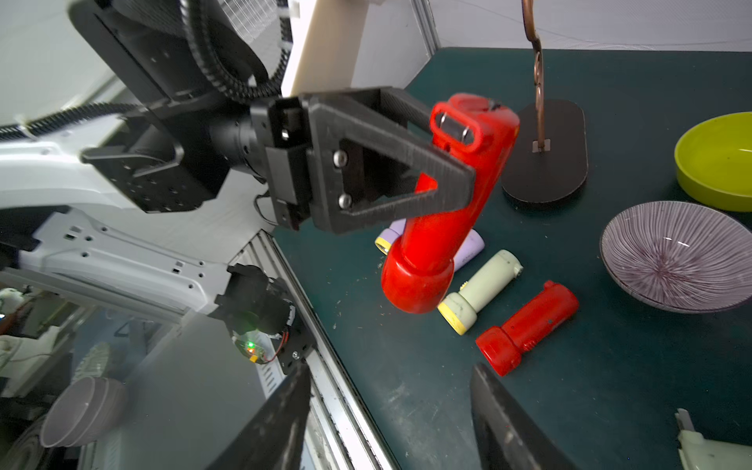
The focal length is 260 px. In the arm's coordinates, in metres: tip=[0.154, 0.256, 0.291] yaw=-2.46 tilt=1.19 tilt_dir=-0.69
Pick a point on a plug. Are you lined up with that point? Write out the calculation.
Plug: pixel (452, 128)
Spot straight below the gripper: (496, 435)
Gap right in the picture ≈ 0.043 m (as if seen from straight overhead; perspective puts the point's pixel left of the landing spot)
Gap up in the picture ≈ 0.082 m
Picture right, in the arm's axes = (cos(yaw), sin(yaw)) = (cos(-2.46), sin(-2.46)) = (-0.777, -0.630)
Picture up, in the arm's axes = (-sin(yaw), cos(yaw)) = (0.630, -0.777)
Move = gap right × picture right + gap up × picture up = 0.043 × (-0.777, -0.630) + 0.082 × (0.630, -0.777) = (0.018, -0.091) m
New position = tip + move = (0.154, 0.256) + (0.018, -0.091) = (0.172, 0.165) m
Distance to move = √(0.018² + (-0.091)²) = 0.093 m
Lined up (within 0.02 m)? 0.093 ≥ 0.02, so no
